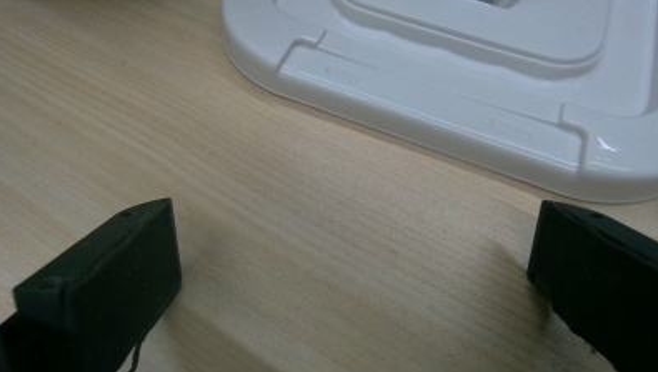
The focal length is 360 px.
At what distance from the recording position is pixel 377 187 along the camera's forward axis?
4.35 inches

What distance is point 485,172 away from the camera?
0.375ft

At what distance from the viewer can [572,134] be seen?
0.352 ft

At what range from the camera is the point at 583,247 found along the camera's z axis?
0.072 metres

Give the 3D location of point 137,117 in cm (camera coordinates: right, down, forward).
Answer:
(-6.5, -2.3, 12.0)

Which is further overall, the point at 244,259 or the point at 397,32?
the point at 397,32

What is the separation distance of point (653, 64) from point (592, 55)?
22mm

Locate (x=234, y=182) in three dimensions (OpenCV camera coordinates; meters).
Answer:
(-0.029, -0.001, 0.110)

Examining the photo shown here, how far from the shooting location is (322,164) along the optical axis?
114 millimetres

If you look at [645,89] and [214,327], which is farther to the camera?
[645,89]

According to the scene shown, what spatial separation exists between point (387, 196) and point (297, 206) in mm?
27

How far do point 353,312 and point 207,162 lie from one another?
6.3 centimetres

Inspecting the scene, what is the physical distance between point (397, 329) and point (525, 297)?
0.036m

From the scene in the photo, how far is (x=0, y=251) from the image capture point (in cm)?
9.8

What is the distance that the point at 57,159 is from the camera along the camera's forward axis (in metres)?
0.112

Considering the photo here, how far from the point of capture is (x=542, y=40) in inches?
4.81

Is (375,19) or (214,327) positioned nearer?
(214,327)

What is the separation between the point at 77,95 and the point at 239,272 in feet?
0.290

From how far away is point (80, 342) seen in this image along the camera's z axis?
0.171 feet

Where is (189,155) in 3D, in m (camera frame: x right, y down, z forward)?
(-0.045, -0.010, 0.114)

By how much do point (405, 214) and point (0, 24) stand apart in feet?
0.560
